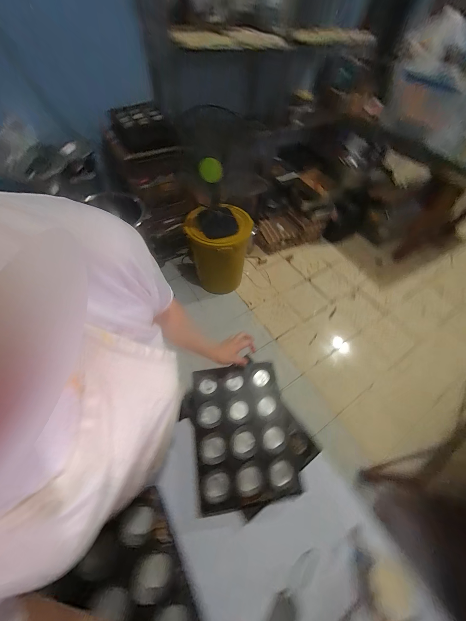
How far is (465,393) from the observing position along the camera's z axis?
5.140ft

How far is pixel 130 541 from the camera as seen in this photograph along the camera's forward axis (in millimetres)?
446

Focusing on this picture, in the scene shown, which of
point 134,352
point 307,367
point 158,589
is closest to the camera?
point 134,352

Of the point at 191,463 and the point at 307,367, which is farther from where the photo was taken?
the point at 307,367

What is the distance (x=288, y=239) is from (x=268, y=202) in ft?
1.461

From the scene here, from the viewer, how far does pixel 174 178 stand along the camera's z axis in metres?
1.481

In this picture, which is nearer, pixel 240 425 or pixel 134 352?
pixel 134 352

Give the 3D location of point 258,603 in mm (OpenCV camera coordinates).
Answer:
(57, 654, 487)

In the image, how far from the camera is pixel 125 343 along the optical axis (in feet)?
0.780

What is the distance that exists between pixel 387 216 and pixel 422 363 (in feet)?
4.290

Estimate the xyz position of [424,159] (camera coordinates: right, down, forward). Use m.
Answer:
(1.482, -1.173, 1.694)

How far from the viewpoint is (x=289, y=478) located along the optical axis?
1.857 feet

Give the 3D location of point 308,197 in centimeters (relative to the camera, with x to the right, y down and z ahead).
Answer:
(69.1, -103.1, 199.6)

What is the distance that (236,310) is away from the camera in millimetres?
1790

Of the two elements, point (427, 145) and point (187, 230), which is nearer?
point (187, 230)

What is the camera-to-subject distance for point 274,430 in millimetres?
612

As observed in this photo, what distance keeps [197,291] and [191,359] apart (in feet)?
4.025

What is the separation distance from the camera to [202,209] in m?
1.454

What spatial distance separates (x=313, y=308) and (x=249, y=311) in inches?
23.88

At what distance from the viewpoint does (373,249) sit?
2.179 metres

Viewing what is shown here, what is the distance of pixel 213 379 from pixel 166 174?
1451mm

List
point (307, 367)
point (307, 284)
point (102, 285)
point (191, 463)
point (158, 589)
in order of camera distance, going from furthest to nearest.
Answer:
point (307, 284), point (307, 367), point (191, 463), point (158, 589), point (102, 285)

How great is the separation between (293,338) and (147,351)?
1535 millimetres
